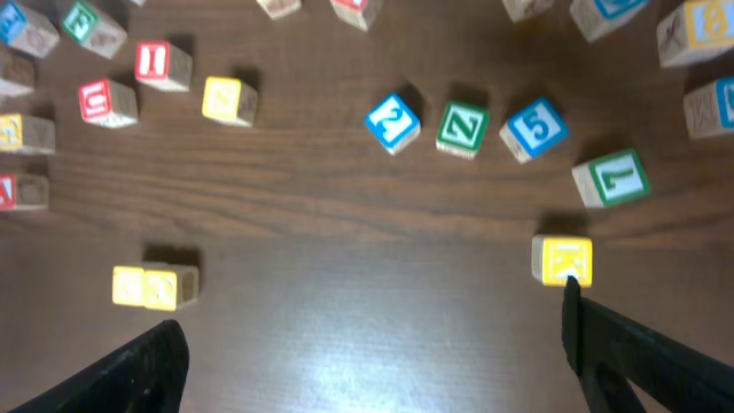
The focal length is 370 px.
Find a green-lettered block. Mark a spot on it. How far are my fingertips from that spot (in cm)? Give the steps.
Where the fingertips would meet: at (362, 341), depth ≈ 9.5 cm
Green-lettered block: at (610, 178), depth ≈ 23.8 cm
Ahead = object depth - fingertip depth = 23.8 - 9.5 = 14.3 cm
Right of the fingertips ≈ 16.0 cm
Down from the fingertips ≈ -5.2 cm
Distance = sqrt(ahead^2 + right^2 + down^2) = sqrt(14.3^2 + 16.0^2 + (-5.2)^2) = 22.1 cm
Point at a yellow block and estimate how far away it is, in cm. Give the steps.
Location: (220, 107)
Opposite edges: (218, 119), (224, 78)
Size in pixels = sqrt((224 - 218)^2 + (119 - 78)^2) = 41 px
True size ≈ 3.3 cm
Distance from the camera = focal length * true size / size in pixels = 370 * 3.3 / 41 = 29.8 cm
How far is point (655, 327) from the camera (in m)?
0.26
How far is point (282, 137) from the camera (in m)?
0.31
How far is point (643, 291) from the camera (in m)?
0.26
